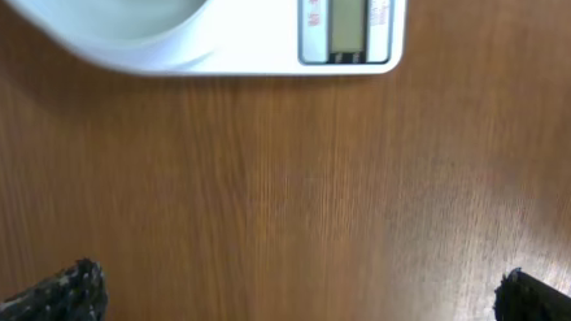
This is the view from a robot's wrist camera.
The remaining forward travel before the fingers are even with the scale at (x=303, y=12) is 180 mm.
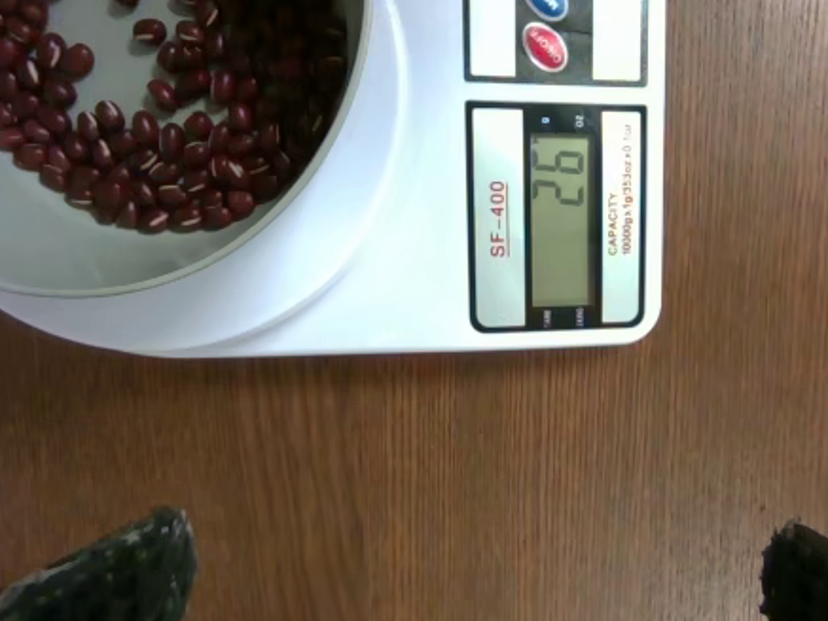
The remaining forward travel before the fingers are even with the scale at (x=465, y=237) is 109 mm.
